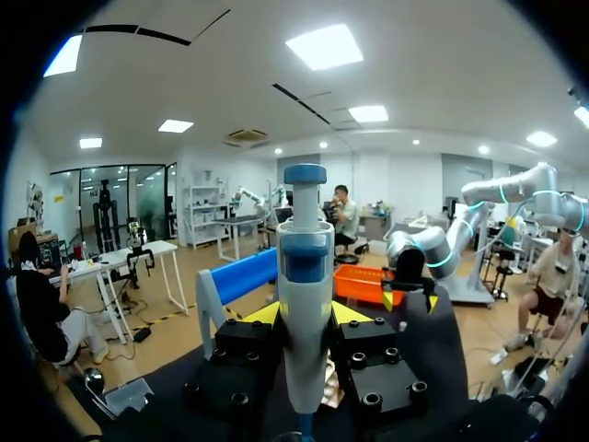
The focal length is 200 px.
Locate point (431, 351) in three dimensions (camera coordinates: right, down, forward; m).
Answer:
(0.357, 0.338, 0.381)

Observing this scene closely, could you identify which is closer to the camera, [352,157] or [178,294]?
[178,294]

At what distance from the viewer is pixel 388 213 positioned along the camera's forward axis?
4.145m

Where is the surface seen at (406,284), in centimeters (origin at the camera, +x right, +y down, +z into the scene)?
(24.0, 12.8, 39.9)

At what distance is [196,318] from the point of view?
163.2 centimetres

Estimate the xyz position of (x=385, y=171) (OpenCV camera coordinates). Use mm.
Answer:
(2237, -1600, 4867)

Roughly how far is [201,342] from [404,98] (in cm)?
374.8

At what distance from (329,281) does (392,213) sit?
18.107 feet

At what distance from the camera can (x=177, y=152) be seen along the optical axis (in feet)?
13.786

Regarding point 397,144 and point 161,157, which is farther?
point 161,157

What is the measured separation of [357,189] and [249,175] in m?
3.283

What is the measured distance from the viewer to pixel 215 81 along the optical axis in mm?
1686

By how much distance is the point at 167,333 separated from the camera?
1.289 m

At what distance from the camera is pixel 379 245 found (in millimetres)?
3710

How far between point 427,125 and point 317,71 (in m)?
2.486

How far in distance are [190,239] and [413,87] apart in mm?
5370

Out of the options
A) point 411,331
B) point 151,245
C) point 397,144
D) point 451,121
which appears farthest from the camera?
point 397,144

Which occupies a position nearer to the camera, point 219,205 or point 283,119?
point 283,119

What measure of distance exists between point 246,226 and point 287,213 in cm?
320.7

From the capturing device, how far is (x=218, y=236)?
11.533ft

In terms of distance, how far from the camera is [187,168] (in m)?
4.113

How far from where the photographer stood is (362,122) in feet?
10.633

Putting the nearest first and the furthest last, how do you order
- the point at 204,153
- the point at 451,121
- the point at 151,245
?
the point at 151,245 → the point at 451,121 → the point at 204,153
